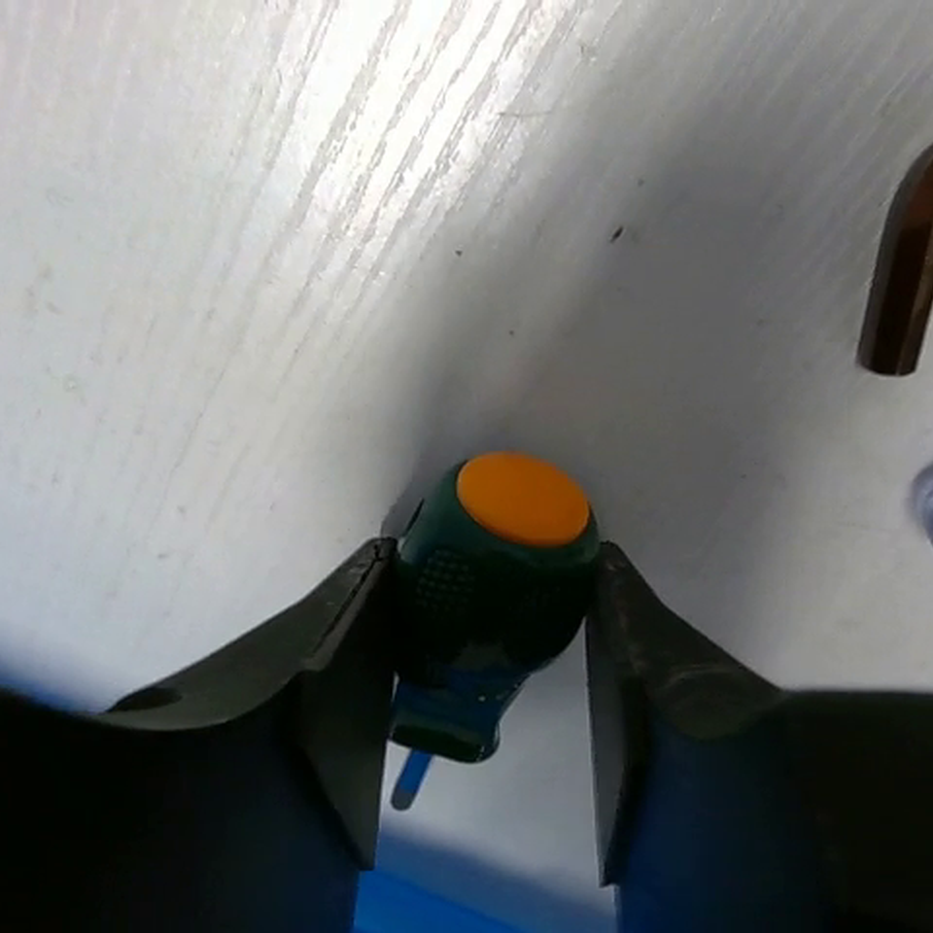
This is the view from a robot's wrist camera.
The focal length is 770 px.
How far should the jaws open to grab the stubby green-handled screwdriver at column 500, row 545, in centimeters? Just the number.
3.0
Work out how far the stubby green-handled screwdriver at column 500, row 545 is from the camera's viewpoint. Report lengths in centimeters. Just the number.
12.2
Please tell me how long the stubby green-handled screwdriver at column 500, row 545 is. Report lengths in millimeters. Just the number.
55
